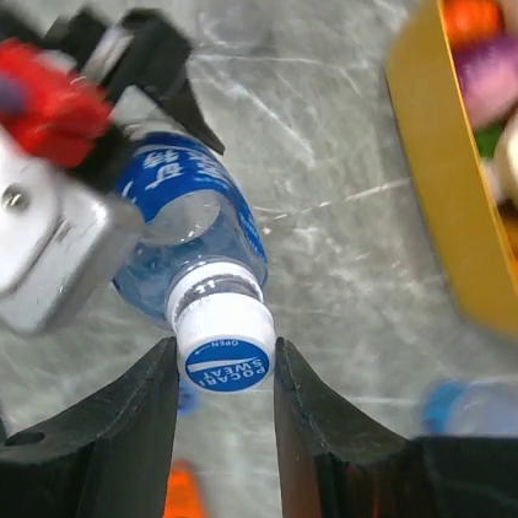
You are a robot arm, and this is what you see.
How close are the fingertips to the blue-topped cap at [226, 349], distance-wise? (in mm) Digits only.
18
